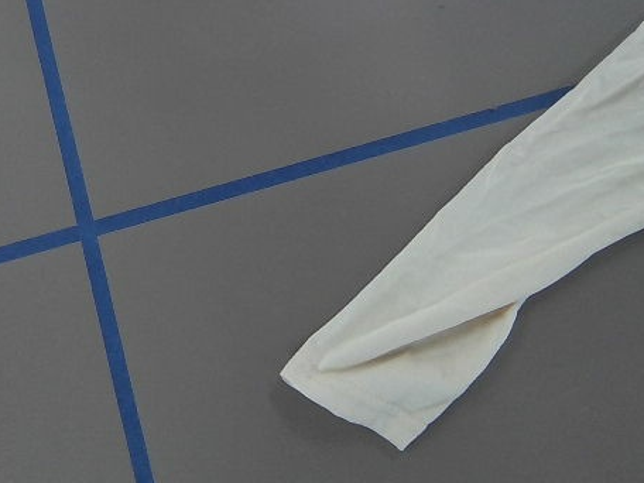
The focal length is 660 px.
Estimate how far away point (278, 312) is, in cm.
39.2
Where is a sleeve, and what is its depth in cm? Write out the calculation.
Pixel: (640, 140)
Opposite edges: (501, 149), (592, 251)
Apparent size = √((592 − 501)² + (251 − 149)²) = 137 px
Real size ≈ 8.0 cm
Distance = focal length × real size / apparent size = 660 × 8.0 / 137 = 38.5 cm
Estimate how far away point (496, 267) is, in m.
0.394
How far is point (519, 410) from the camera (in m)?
0.385
